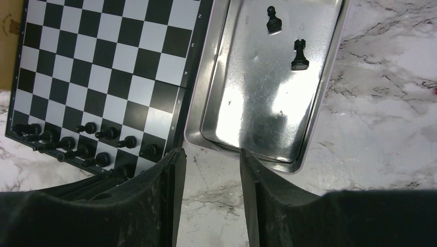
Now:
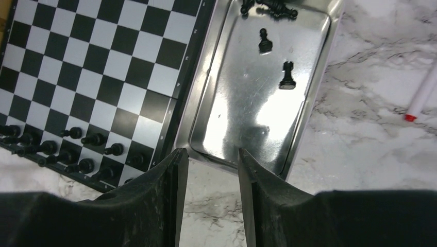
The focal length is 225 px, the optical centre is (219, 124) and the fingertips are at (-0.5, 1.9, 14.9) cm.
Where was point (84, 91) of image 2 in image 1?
[96, 86]
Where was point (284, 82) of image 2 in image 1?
[295, 62]
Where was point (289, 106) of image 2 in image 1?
[303, 88]
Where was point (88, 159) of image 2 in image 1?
[104, 153]
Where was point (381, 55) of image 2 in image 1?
[405, 23]
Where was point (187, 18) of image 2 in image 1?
[190, 3]
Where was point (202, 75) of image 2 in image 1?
[209, 62]
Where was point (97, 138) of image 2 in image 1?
[111, 132]
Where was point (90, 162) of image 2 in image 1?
[106, 156]
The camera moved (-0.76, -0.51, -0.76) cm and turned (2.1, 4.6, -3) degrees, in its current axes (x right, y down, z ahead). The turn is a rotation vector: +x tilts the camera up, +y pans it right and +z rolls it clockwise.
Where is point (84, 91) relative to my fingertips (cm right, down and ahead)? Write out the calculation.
In image 1: (96, 86)
Lens distortion: small
Without the rotation = (96, 86) rotated by (-2.1, -4.6, 3) degrees = (74, 86)
Disparity in x = 74 − 84 = -10 px
Pixels from centre = 74 − 219 = -145 px
Depth = (focal length × move right − pixels from centre × move ahead) / disparity = (225 × (-0.76) − (-145) × (-0.76)) / (-10) = (-171 − 110.2) / (-10) = -281.2 / (-10) = 28.1 cm
Right of the camera ≈ -17.1 cm
Down from the camera ≈ -4.2 cm
Offset = (right, down, depth) − fingertips = (-17.1, -4.2, 28.1) − (-0.5, 1.9, 14.9) = (-16.6, -6.1, 13.2) cm
Between the fingers? no
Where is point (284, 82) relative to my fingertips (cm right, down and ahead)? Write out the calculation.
In image 1: (295, 62)
Lens distortion: small
Without the rotation = (295, 62) rotated by (-2.1, -4.6, 3) degrees = (278, 76)
Disparity in x = 278 − 284 = -6 px, too small to triangulate
Depth ≈ 23.8 cm
Right of the camera = (x − centre x) × depth / focal length = (284 − 219) × 23.8 / 225 = 6.9 cm
Down from the camera = (y − centre y) × depth / focal length = (82 − 124) × 23.8 / 225 = -4.4 cm
Offset = (right, down, depth) − fingertips = (6.9, -4.4, 23.8) − (-0.5, 1.9, 14.9) = (7.4, -6.3, 8.9) cm
Between the fingers? no
